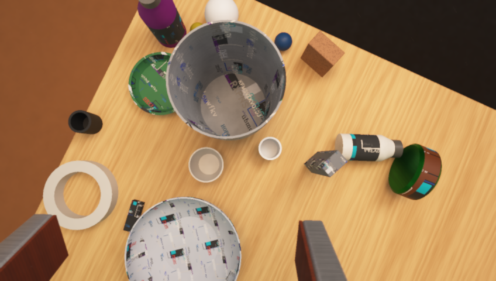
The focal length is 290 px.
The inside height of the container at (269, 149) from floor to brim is 1.3 inches.
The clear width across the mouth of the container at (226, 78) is 5.2 inches.
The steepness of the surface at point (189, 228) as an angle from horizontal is 0 deg.
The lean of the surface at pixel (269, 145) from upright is 90 deg.
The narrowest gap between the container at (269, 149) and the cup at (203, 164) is 2.3 inches.
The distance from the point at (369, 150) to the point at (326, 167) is 4.5 inches.
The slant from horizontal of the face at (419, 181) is 24 deg.
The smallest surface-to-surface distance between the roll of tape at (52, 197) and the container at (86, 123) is 1.8 inches.
